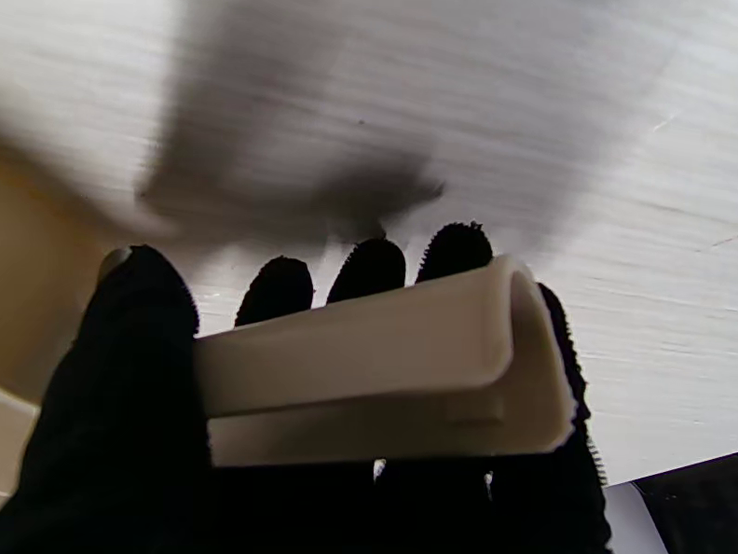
Looking through the camera, point <500, 98> is about 0.098 m away.
Looking at point <612, 414> and point <315, 22>, the camera sits closer to point <315, 22>.
The camera is separated from point <239, 70> by 0.091 m.
Measured from the camera, point <174, 180> is 0.115 m away.
